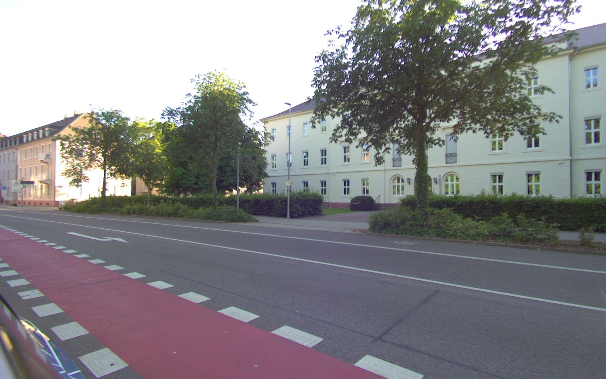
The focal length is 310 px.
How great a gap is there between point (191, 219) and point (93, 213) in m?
15.0

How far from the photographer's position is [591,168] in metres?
24.6

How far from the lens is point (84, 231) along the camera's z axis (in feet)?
44.3

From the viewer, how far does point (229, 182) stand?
34193mm

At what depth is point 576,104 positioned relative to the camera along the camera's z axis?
25.3 m

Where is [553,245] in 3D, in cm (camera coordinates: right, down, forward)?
(784, 169, 969)

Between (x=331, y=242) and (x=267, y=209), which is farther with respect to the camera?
(x=267, y=209)

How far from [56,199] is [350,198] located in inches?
1889

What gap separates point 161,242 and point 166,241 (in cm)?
34

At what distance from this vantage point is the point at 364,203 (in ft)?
103

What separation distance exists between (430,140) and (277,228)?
340 inches

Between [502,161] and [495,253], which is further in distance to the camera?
[502,161]

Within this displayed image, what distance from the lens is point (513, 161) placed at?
2751 centimetres

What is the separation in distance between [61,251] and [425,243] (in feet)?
36.1

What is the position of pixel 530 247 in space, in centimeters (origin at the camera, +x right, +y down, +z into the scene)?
(724, 180, 982)

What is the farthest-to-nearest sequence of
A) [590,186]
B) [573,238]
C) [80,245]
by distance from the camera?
[590,186] → [573,238] → [80,245]

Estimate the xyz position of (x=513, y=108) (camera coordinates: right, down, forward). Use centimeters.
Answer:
(804, -288, 1174)

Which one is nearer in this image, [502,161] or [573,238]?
[573,238]

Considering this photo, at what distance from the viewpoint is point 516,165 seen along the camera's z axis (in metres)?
27.4

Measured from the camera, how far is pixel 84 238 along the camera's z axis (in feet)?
36.2

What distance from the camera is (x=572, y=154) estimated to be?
82.9 feet

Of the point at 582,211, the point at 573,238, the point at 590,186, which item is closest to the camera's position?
the point at 573,238

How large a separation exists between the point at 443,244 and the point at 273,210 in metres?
16.2
